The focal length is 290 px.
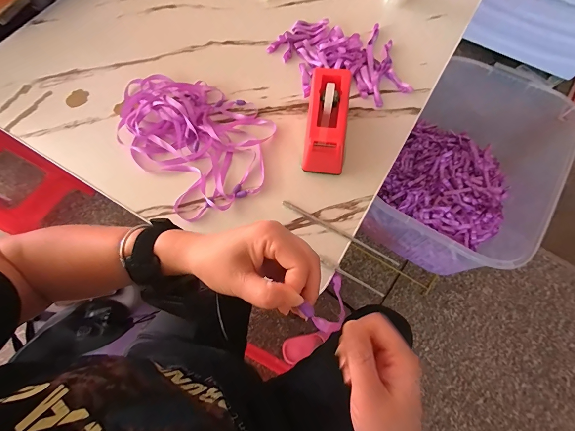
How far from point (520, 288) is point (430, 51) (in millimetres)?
1002

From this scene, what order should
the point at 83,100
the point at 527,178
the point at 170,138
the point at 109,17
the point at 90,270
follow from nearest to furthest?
the point at 90,270, the point at 170,138, the point at 83,100, the point at 109,17, the point at 527,178

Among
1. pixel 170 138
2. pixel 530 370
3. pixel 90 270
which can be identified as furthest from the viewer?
pixel 530 370

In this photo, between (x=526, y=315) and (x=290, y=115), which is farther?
(x=526, y=315)

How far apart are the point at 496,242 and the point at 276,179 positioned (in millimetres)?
560

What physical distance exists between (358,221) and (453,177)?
484 millimetres

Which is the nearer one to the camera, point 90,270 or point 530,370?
point 90,270

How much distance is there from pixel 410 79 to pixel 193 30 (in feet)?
1.441

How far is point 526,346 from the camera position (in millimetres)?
1003

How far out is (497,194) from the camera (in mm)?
717

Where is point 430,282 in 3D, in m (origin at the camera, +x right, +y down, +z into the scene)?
(0.543, 0.256, 1.086)

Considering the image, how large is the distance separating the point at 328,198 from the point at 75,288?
1.060ft

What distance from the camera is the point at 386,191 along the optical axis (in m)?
0.755

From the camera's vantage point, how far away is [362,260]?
1.132 meters

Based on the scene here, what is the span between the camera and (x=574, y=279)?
1.091m

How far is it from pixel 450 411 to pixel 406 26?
111.0 centimetres

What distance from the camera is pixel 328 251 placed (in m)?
0.399

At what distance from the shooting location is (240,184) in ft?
1.443

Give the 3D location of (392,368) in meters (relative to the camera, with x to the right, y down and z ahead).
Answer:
(0.078, 0.114, 0.213)

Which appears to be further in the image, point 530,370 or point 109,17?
point 530,370

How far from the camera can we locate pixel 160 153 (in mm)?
464

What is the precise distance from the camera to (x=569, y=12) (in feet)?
3.889

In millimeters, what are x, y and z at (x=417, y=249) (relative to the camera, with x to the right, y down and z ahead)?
(309, 80, 680)
